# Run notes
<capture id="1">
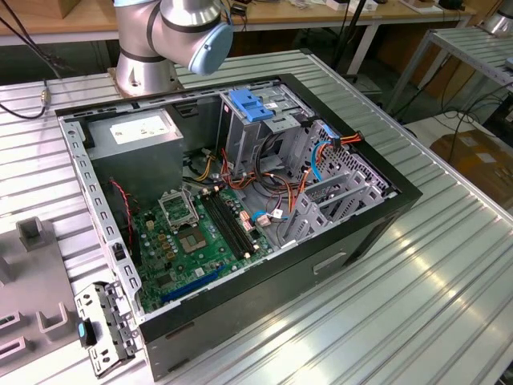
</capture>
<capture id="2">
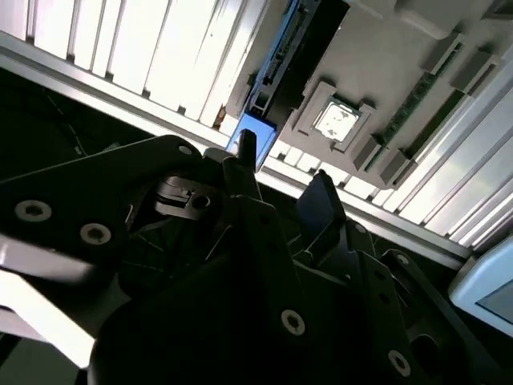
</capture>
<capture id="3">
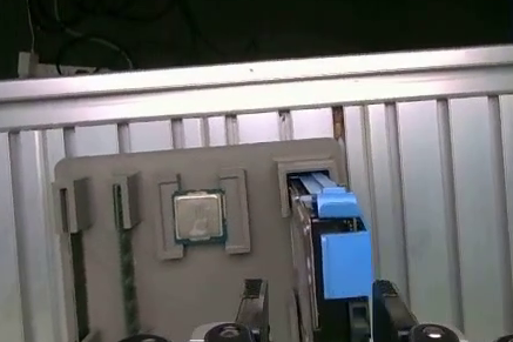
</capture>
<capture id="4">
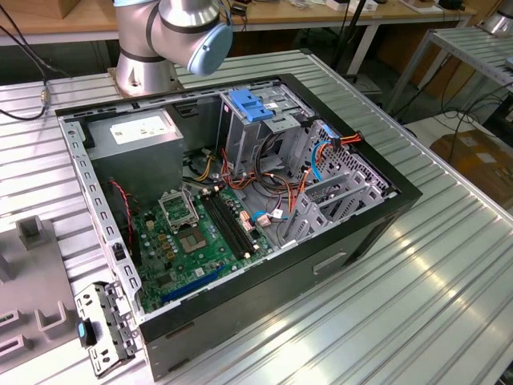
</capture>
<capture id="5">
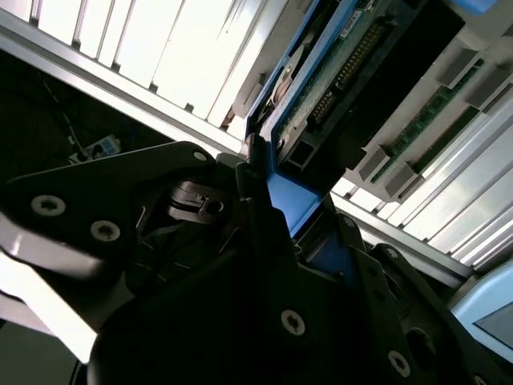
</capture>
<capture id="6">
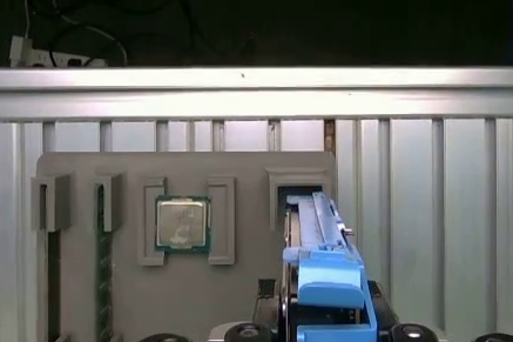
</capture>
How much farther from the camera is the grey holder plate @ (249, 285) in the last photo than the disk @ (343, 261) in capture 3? 13.9 centimetres
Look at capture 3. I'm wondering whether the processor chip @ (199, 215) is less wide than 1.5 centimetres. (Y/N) N
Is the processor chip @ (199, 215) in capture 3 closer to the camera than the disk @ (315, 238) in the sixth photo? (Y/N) N
